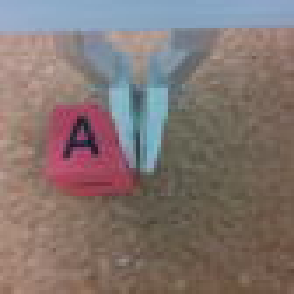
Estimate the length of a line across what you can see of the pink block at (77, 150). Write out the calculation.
True size ≈ 2.9 cm
Endpoints: (52, 153), (118, 146)
Apparent size = √((118 - 52)² + (153 - 146)²) = 66 px
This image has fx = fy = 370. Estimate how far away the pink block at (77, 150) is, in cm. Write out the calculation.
Distance from the camera = focal length · true size / apparent size = 370 · 2.9 / 66 = 16.3 cm
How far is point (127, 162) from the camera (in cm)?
16.7
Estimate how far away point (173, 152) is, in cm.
20.3
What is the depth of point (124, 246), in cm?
18.3
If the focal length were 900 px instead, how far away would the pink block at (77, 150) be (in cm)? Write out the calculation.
Distance from the camera = focal length · true size / apparent size = 900 · 2.9 / 66 = 39.5 cm
